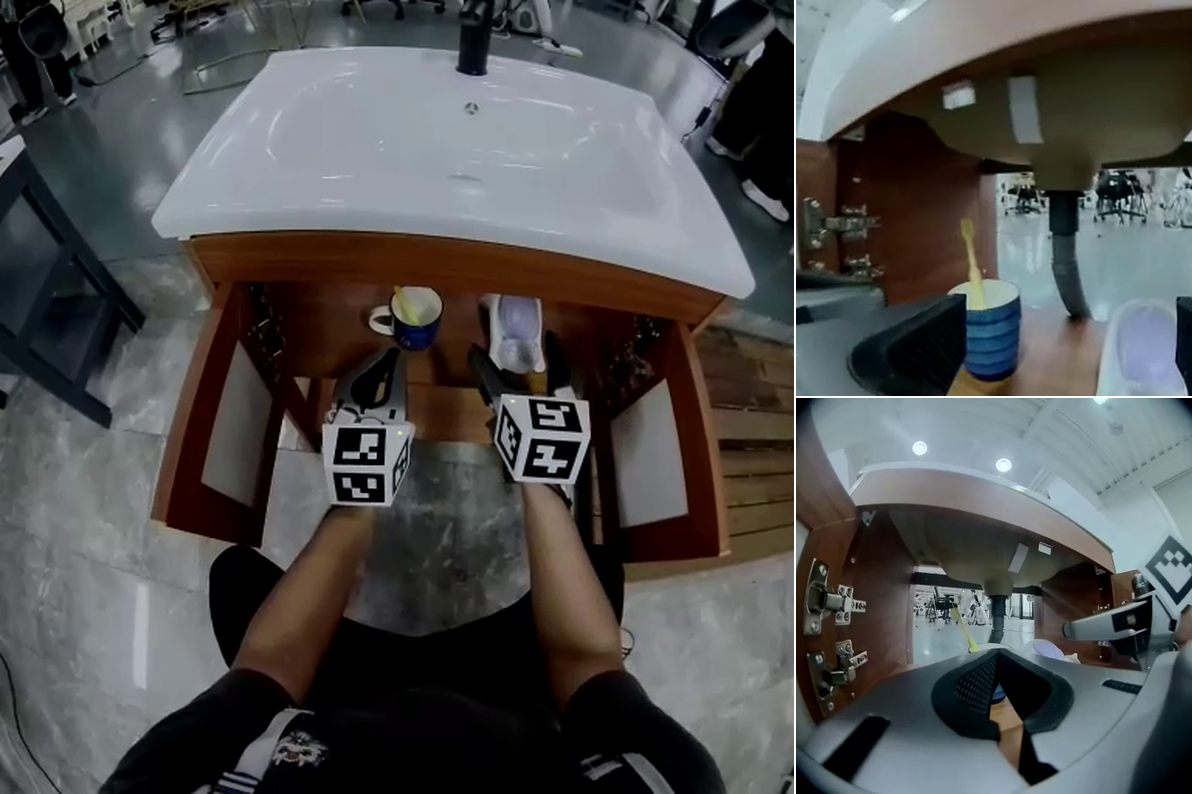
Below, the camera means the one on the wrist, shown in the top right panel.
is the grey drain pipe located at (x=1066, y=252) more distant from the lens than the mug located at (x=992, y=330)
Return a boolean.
True

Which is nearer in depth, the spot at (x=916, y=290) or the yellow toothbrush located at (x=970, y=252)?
yellow toothbrush located at (x=970, y=252)

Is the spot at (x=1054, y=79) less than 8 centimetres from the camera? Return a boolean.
False

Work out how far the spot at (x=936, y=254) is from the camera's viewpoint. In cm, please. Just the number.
44.4

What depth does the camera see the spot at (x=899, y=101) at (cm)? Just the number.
15.8

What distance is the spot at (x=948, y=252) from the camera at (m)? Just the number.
0.467

